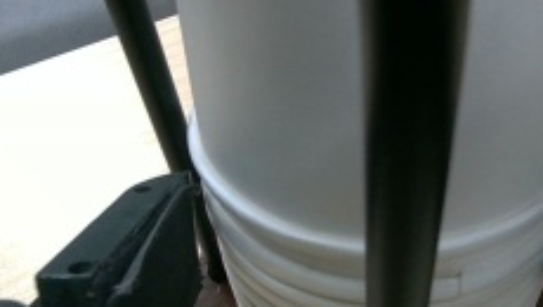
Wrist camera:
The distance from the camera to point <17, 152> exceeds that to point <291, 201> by 143 millimeters.
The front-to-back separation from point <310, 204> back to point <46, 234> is 109 millimeters.
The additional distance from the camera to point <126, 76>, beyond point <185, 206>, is 151 millimeters.
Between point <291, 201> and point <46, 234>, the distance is 132 millimeters.
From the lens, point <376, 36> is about 28 millimeters away.
